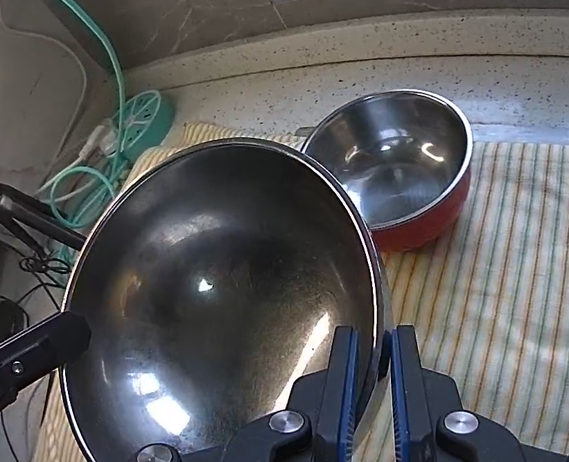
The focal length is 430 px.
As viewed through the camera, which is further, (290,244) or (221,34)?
(221,34)

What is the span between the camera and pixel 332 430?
77 mm

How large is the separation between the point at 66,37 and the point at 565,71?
2.201 ft

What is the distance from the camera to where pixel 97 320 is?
0.18m

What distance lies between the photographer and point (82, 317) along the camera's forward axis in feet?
0.57

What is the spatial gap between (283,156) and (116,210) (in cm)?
8.7

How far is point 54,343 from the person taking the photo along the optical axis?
0.16 meters

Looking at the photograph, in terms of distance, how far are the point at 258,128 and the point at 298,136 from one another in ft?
0.20

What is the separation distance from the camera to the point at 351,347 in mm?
108

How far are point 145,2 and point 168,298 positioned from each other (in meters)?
0.44

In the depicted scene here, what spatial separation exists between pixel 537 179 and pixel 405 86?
0.600ft

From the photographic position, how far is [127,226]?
7.57 inches

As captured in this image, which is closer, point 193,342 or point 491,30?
point 193,342

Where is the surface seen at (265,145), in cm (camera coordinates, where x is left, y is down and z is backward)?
(0.8, -3.3, -16.2)

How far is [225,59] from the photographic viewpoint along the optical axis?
0.51 m

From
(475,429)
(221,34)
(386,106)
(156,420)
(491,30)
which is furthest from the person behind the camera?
(221,34)

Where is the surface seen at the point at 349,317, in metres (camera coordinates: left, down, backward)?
(-0.022, 0.030, -0.147)

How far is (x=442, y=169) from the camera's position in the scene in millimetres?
261

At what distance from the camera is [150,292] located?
0.639 ft

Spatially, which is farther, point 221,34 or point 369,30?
point 221,34

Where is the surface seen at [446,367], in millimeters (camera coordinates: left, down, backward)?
(-88, 77, -218)

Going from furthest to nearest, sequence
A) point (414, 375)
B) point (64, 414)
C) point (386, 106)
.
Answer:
point (64, 414) → point (386, 106) → point (414, 375)

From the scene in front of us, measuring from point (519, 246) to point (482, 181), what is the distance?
0.187 feet
